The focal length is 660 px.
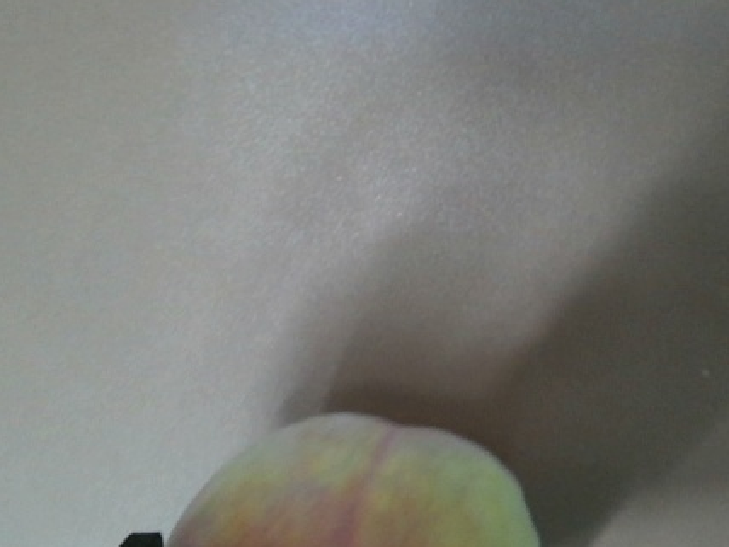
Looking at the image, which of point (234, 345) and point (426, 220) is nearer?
point (426, 220)

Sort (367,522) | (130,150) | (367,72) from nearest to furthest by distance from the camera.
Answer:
(367,522)
(367,72)
(130,150)

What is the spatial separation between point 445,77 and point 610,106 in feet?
0.112

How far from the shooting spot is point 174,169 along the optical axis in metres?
0.164

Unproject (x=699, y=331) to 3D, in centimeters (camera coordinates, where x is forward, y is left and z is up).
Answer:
(13.6, -7.2, -1.2)

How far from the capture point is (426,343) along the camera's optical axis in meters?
0.156

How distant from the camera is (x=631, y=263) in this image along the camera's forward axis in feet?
0.449

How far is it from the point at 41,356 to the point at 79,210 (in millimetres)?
47

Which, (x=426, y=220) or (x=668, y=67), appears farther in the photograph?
(x=426, y=220)

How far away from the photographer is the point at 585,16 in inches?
5.05

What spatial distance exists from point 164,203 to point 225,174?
0.062 feet

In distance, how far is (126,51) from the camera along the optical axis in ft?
0.526

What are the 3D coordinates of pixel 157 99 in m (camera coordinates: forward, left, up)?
(0.161, 0.049, 0.041)

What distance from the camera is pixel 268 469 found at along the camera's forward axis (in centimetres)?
13.3

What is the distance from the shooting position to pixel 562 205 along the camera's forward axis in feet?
0.454

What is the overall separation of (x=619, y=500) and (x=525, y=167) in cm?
8.2

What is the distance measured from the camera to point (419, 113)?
0.469ft

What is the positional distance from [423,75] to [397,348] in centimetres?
6.2

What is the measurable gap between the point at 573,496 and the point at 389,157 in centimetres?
9.2

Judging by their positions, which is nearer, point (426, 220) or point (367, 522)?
point (367, 522)

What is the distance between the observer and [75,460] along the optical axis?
0.655 ft

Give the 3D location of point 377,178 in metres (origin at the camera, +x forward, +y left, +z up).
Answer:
(0.149, -0.003, 0.021)

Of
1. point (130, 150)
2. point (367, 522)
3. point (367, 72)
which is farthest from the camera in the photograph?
point (130, 150)
